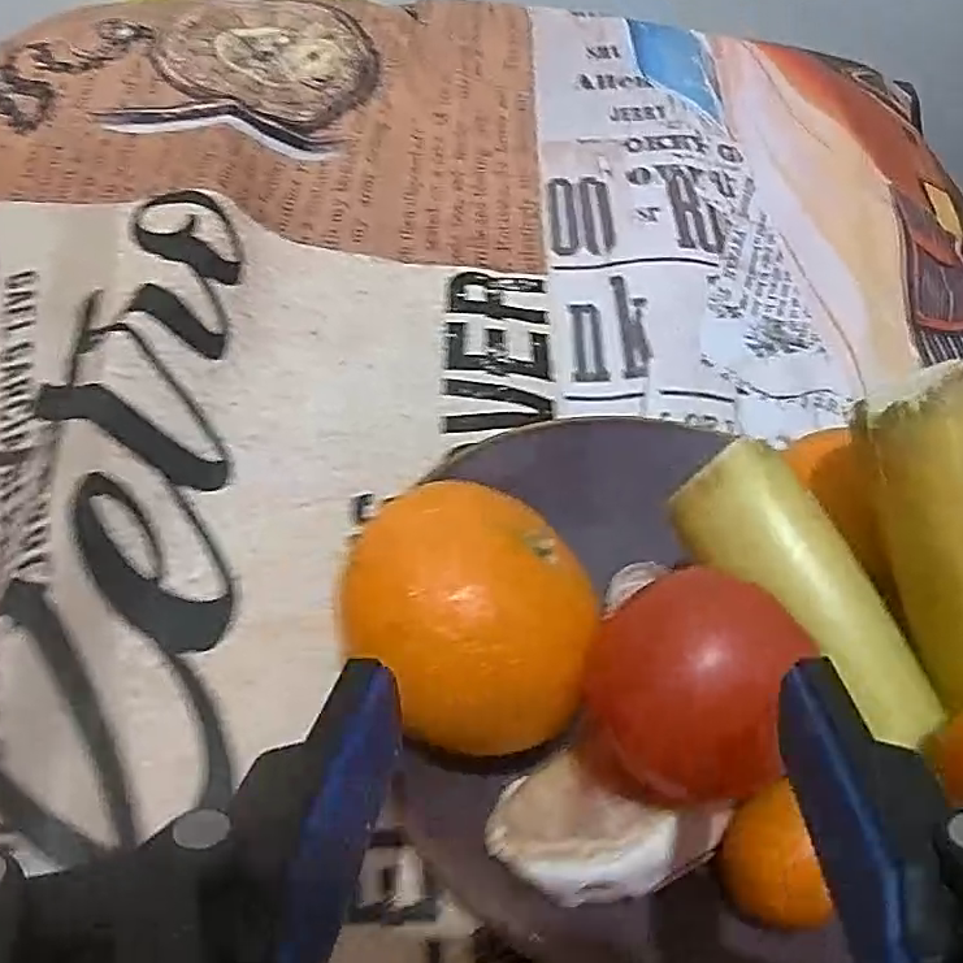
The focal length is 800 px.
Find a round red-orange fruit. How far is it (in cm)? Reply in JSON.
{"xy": [458, 585], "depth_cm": 15.9}
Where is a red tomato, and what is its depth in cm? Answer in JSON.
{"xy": [681, 679], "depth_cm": 14.8}
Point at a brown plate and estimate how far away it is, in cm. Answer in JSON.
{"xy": [602, 480], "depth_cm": 25.6}
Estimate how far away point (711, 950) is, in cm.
15.3
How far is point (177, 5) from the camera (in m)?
0.353
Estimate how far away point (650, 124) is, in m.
0.405
